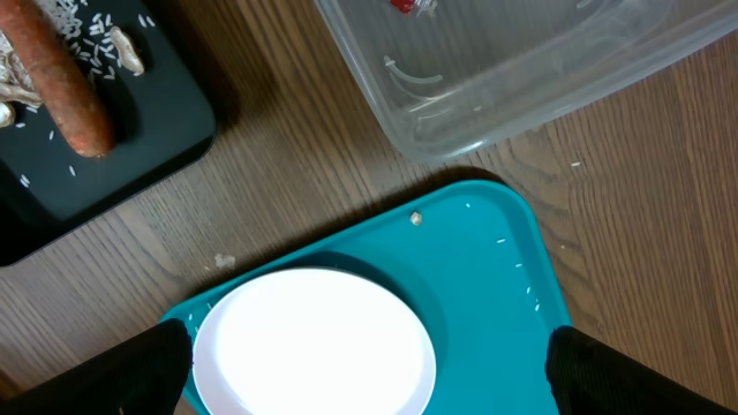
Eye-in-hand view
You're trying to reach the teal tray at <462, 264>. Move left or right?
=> right
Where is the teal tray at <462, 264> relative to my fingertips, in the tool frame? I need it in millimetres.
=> right 70mm, down 90mm and forward 166mm
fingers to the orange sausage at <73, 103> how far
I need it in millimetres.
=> roughly 231mm
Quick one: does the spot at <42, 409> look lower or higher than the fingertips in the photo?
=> lower
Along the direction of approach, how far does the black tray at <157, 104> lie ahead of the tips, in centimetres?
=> roughly 17.3cm
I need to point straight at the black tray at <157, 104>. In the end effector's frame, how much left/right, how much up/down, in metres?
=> left 0.137m and up 0.027m
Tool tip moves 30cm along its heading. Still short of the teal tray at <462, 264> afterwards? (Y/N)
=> N
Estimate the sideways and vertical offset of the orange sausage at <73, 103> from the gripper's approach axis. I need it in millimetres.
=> left 173mm and up 33mm
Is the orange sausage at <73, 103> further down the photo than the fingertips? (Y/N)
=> N
